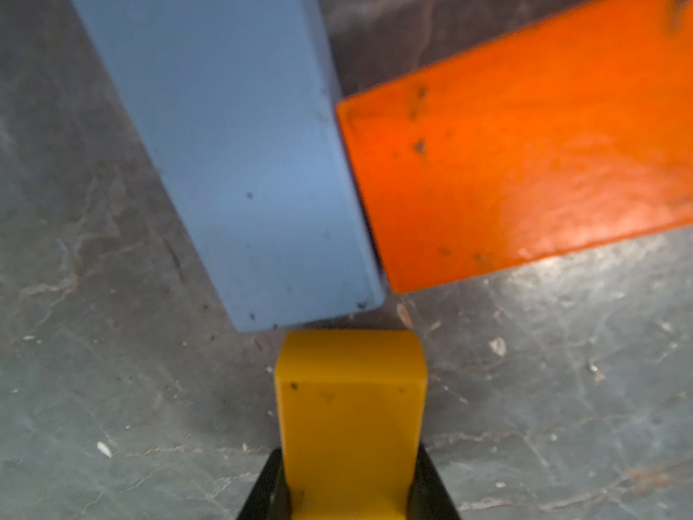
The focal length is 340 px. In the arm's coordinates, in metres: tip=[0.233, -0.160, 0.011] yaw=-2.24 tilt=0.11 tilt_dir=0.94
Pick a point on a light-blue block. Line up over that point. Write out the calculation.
Light-blue block: pixel (212, 50)
Spot straight below the gripper: (347, 470)
Offset right in the picture ≈ -0.016 m
Offset up in the picture ≈ 0.093 m
Picture right, in the arm's axes = (cos(yaw), sin(yaw)) = (cos(-2.24), sin(-2.24)) = (-0.620, -0.784)
Picture up, in the arm's axes = (-sin(yaw), cos(yaw)) = (0.784, -0.620)
Move = offset right × picture right + offset up × picture up = -0.016 × (-0.620, -0.784) + 0.093 × (0.784, -0.620) = (0.083, -0.045) m
Target = tip + move = (0.233, -0.160) + (0.083, -0.045) = (0.316, -0.205) m
Distance to move = √(0.083² + (-0.045)²) = 0.094 m
Lined up to begin with (within 0.02 m)? 0.094 ≥ 0.02, so no
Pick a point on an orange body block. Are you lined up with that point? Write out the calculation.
Orange body block: pixel (645, 116)
Spot straight below the gripper: (347, 470)
Offset right in the picture ≈ 0.038 m
Offset up in the picture ≈ 0.085 m
Picture right, in the arm's axes = (cos(yaw), sin(yaw)) = (cos(-2.24), sin(-2.24)) = (-0.620, -0.784)
Picture up, in the arm's axes = (-sin(yaw), cos(yaw)) = (0.784, -0.620)
Move = offset right × picture right + offset up × picture up = 0.038 × (-0.620, -0.784) + 0.085 × (0.784, -0.620) = (0.043, -0.082) m
Target = tip + move = (0.233, -0.160) + (0.043, -0.082) = (0.276, -0.242) m
Distance to move = √(0.043² + (-0.082)²) = 0.093 m
Lined up (within 0.02 m)? 0.093 ≥ 0.02, so no
